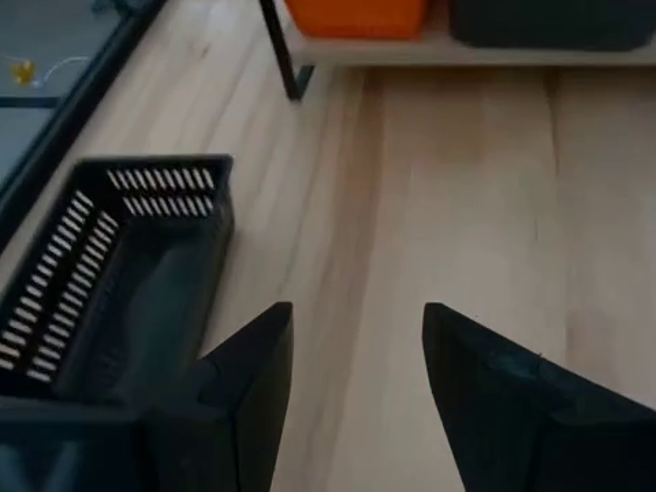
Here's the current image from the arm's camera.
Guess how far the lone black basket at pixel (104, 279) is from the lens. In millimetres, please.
about 299 millimetres
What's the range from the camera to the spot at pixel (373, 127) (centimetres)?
about 34 centimetres
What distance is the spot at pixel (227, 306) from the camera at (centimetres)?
about 27 centimetres
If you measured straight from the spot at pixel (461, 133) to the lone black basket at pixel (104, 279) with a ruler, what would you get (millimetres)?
about 271 millimetres
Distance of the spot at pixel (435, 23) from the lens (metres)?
about 0.32 metres
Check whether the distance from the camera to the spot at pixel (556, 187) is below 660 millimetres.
yes
